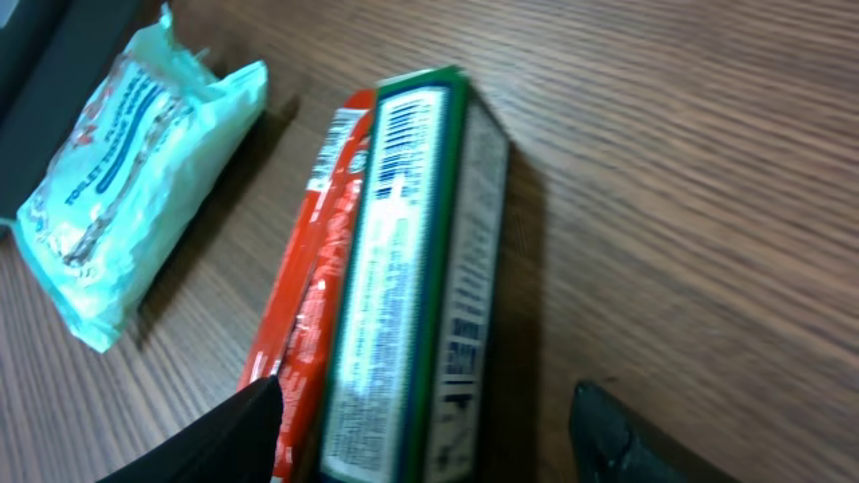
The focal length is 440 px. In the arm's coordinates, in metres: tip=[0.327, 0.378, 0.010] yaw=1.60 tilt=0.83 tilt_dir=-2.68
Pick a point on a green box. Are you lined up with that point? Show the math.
Green box: at (416, 307)
Spot straight below the gripper: (424, 400)
Error right in the picture ≈ 0.006 m
Error up in the picture ≈ 0.018 m
Picture right, in the arm's axes = (cos(yaw), sin(yaw)) = (cos(1.60), sin(1.60)) = (-0.029, 1.000)
Picture up, in the arm's axes = (-sin(yaw), cos(yaw)) = (-1.000, -0.029)
Move = error right × picture right + error up × picture up = 0.006 × (-0.029, 1.000) + 0.018 × (-1.000, -0.029) = (-0.018, 0.005) m
Target = tip + move = (0.327, 0.378) + (-0.018, 0.005) = (0.309, 0.383) m
Length of the move = √((-0.018)² + 0.005²) = 0.019 m
Lined up (within 0.02 m)? 0.019 < 0.02, so yes
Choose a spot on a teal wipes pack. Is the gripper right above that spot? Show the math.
Teal wipes pack: at (168, 116)
Spot straight below the gripper: (424, 400)
Error right in the picture ≈ -0.098 m
Error up in the picture ≈ 0.093 m
Picture right, in the arm's axes = (cos(yaw), sin(yaw)) = (cos(1.60), sin(1.60)) = (-0.029, 1.000)
Picture up, in the arm's axes = (-sin(yaw), cos(yaw)) = (-1.000, -0.029)
Move = error right × picture right + error up × picture up = -0.098 × (-0.029, 1.000) + 0.093 × (-1.000, -0.029) = (-0.090, -0.101) m
Target = tip + move = (0.327, 0.378) + (-0.090, -0.101) = (0.237, 0.277) m
Length of the move = √((-0.090)² + (-0.101)²) = 0.135 m
Lined up (within 0.02 m)? 0.135 ≥ 0.02, so no
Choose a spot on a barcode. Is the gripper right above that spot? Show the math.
Barcode: at (346, 116)
Spot straight below the gripper: (424, 400)
Error right in the picture ≈ -0.035 m
Error up in the picture ≈ 0.088 m
Picture right, in the arm's axes = (cos(yaw), sin(yaw)) = (cos(1.60), sin(1.60)) = (-0.029, 1.000)
Picture up, in the arm's axes = (-sin(yaw), cos(yaw)) = (-1.000, -0.029)
Move = error right × picture right + error up × picture up = -0.035 × (-0.029, 1.000) + 0.088 × (-1.000, -0.029) = (-0.087, -0.038) m
Target = tip + move = (0.327, 0.378) + (-0.087, -0.038) = (0.240, 0.340) m
Length of the move = √((-0.087)² + (-0.038)²) = 0.095 m
Lined up (within 0.02 m)? 0.095 ≥ 0.02, so no
